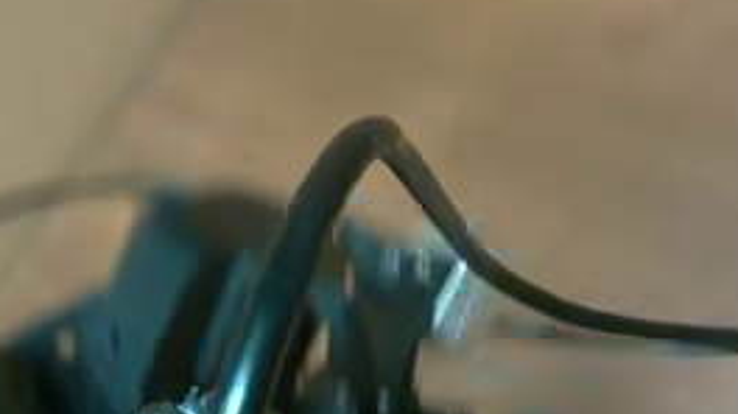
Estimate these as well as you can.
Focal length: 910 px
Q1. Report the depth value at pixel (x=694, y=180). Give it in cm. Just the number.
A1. 63

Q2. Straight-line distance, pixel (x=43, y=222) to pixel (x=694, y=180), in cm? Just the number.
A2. 65

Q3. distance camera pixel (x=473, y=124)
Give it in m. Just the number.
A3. 0.74

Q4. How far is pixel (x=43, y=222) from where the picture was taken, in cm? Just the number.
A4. 96

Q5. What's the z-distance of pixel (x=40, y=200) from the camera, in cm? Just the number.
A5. 97

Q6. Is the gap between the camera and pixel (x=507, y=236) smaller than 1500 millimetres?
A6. Yes.

